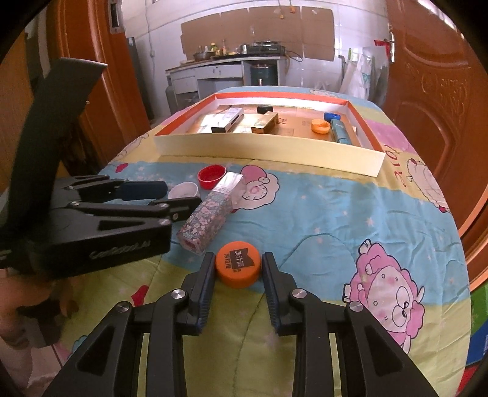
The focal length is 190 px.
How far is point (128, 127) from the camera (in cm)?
30.1
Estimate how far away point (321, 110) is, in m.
0.33
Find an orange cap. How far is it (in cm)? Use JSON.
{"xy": [238, 261], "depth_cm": 11.2}
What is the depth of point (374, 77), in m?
0.95
